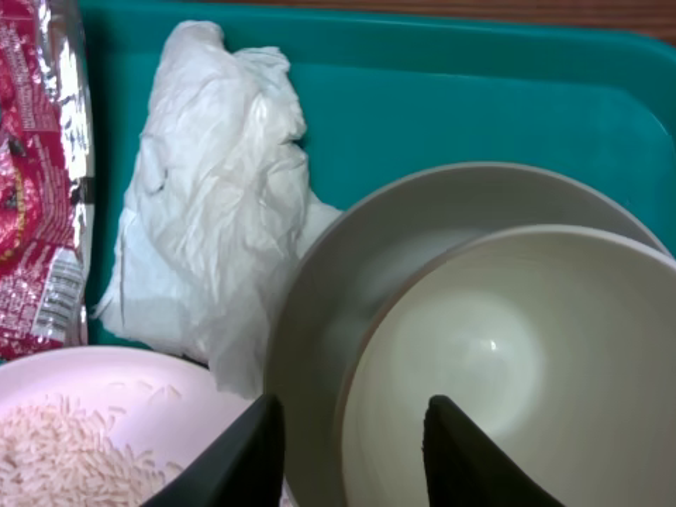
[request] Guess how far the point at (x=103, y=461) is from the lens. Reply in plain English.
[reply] The point at (x=103, y=461) sits 16.2 centimetres from the camera.
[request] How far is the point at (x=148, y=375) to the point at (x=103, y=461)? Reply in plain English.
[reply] The actual distance between the point at (x=148, y=375) and the point at (x=103, y=461) is close to 3.6 centimetres.
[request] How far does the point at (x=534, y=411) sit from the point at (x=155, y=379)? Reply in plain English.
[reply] The real-world distance between the point at (x=155, y=379) and the point at (x=534, y=411) is approximately 12.6 centimetres.
